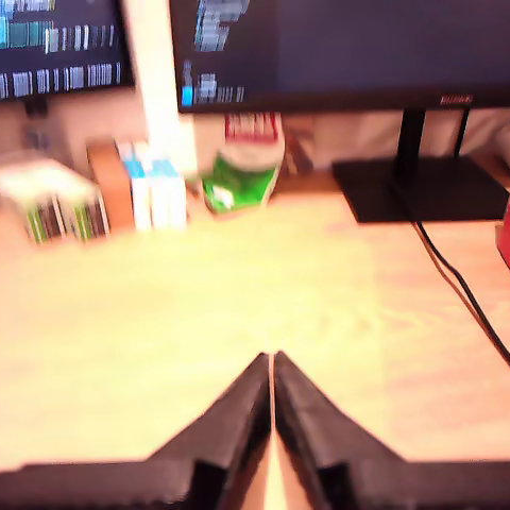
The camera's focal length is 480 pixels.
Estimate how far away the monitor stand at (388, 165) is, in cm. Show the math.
Actual span ≈ 18.1 cm
Edge pixels: (334, 167), (476, 164)
Span in the image = sqrt((476 - 334)^2 + (167 - 164)^2) = 142 px
Depth = focal length * actual span / span in the image = 480 * 18.1 / 142 = 61.2 cm
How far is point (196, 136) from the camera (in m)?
0.615
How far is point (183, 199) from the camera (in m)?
0.500
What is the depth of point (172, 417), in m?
0.297
